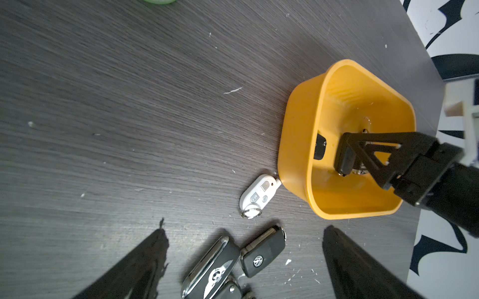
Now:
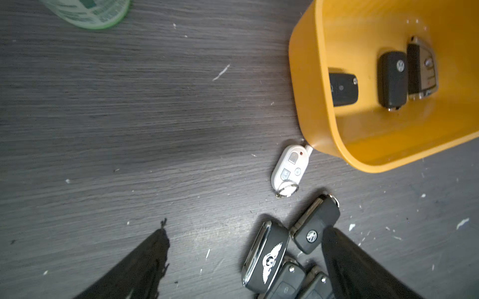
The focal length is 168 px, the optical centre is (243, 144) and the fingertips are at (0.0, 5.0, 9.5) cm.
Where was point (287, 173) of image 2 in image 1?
[256, 197]
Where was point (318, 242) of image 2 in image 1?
[262, 267]
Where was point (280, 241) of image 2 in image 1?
[231, 259]
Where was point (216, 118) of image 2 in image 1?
[214, 126]
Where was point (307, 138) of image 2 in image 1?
[280, 173]
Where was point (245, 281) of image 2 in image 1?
[185, 293]
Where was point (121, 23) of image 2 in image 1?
[165, 6]
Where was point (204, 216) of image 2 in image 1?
[168, 214]
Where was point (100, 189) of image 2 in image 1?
[67, 148]
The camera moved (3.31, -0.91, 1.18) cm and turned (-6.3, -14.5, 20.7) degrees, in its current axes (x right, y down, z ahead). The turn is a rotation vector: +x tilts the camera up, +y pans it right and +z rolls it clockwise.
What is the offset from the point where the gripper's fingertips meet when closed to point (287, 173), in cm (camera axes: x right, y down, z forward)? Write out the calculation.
Match in image 1: (256, 197)
Lens distortion: small
With the camera's turn undone = (256, 197) rotated by (6.3, 14.5, -20.7) degrees = (315, 164)
Parallax in x = 315 - 287 = 28 px
Pixels from centre = 315 - 243 = 72 px
Depth = (focal length · move right - pixels from centre · move ahead) / parallax = (168 · 3.31 - 72 · 1.18) / 28 = (556.08 - 84.96) / 28 = 471.12 / 28 = 16.8 cm
Right of the camera = (x - centre x) · depth / focal length = (287 - 243) · 16.8 / 168 = 4.4 cm
Down from the camera = (y - centre y) · depth / focal length = (173 - 144) · 16.8 / 168 = 2.9 cm
Offset = (right, down, depth) - fingertips = (4.4, 2.9, 16.8) - (0.0, 5.0, 9.5) = (4.4, -2.1, 7.3) cm
If I closed now, would that point be between the fingertips? no
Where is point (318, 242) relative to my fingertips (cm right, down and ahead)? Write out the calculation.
Match in image 1: (262, 267)
Lens distortion: small, but non-square pixels can throw off triangulation
Estimated depth ≈ 18.6 cm
Right of the camera ≈ 8.4 cm
Down from the camera ≈ 10.2 cm
Offset = (right, down, depth) - fingertips = (8.4, 10.2, 18.6) - (0.0, 5.0, 9.5) = (8.4, 5.2, 9.1) cm
If I closed now, would that point be between the fingertips? no
